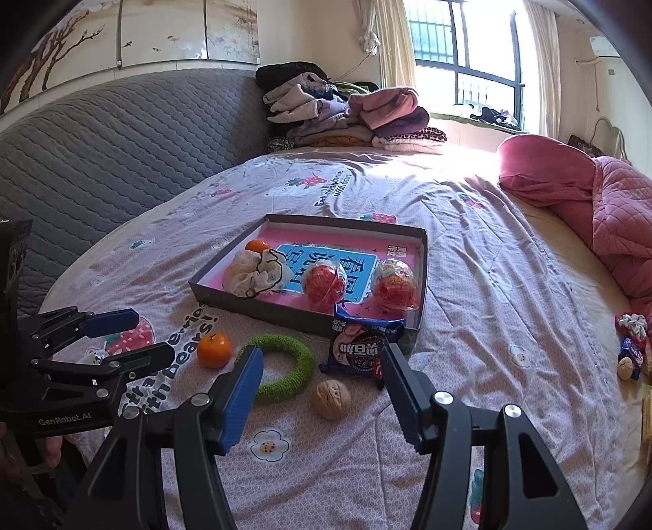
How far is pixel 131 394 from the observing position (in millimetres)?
205

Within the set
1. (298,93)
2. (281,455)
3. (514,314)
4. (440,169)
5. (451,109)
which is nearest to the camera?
(281,455)

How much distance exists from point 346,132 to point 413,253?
3.569 ft

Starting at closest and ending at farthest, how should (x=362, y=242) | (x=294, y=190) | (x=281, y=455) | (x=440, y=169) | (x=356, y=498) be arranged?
(x=356, y=498) < (x=281, y=455) < (x=362, y=242) < (x=294, y=190) < (x=440, y=169)

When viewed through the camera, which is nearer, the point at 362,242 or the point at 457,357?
the point at 457,357

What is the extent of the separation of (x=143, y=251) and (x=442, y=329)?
0.585 metres

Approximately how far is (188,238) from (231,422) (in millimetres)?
509

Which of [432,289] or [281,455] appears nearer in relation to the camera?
[281,455]

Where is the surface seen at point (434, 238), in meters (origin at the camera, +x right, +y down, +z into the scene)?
(0.199, -0.084, 0.414)

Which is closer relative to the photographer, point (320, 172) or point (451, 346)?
point (451, 346)

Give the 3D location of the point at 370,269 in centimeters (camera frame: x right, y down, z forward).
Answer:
(6.7, -2.2, 35.3)

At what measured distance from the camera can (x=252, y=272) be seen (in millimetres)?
294

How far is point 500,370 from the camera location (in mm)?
198

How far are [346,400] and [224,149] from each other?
120.7cm

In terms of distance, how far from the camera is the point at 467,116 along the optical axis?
2.012 meters

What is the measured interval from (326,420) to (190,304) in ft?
0.832

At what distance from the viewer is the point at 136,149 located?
1.966 ft

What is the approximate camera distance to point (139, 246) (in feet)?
1.516

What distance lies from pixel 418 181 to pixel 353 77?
7.744 feet

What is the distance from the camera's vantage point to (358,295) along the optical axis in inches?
12.30

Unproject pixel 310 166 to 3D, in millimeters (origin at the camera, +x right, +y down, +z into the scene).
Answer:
(-46, -413, 799)

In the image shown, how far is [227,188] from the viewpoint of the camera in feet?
2.325

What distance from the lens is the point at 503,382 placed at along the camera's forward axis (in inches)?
7.46
